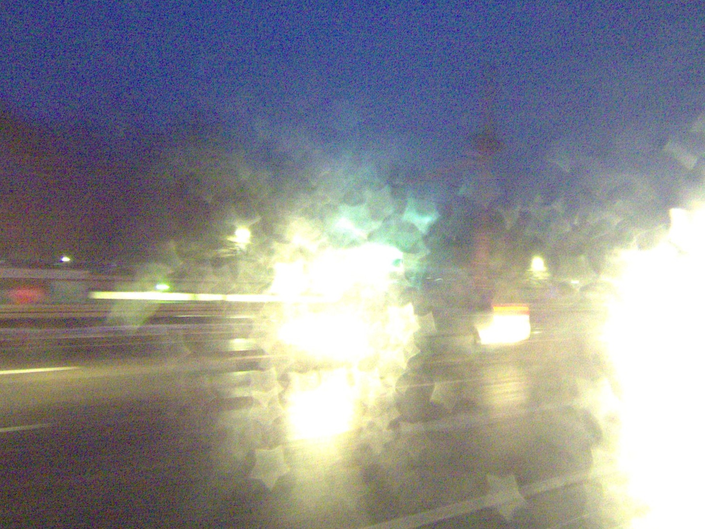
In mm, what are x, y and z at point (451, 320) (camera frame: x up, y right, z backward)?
(-964, 1780, -8478)

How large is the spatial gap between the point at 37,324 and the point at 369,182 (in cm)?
2285

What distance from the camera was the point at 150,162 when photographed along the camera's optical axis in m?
36.2

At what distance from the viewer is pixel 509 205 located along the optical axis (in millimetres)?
36976

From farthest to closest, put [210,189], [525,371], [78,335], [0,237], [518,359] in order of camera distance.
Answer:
[0,237], [210,189], [78,335], [518,359], [525,371]

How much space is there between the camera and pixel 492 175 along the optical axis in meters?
19.4

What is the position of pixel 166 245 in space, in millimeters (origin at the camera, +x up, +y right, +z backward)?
(1464, -14629, -37685)

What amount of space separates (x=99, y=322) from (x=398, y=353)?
845 cm

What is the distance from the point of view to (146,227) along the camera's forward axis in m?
36.8

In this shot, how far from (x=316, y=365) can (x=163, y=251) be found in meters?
34.2

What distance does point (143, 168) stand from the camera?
36317 millimetres

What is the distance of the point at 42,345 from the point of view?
33.6ft

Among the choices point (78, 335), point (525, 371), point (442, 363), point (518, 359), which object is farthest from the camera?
point (78, 335)

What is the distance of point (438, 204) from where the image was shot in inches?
860

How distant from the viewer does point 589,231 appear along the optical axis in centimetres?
4220

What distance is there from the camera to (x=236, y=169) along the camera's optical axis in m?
27.4

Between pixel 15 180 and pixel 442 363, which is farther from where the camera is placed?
pixel 15 180

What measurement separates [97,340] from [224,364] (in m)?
4.57

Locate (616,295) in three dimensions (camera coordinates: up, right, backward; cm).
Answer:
(-150, 1301, -2339)

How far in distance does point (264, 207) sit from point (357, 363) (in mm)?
22158

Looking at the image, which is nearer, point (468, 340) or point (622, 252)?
point (468, 340)

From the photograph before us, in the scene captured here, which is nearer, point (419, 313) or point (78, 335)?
point (419, 313)

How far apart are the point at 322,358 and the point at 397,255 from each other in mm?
26567
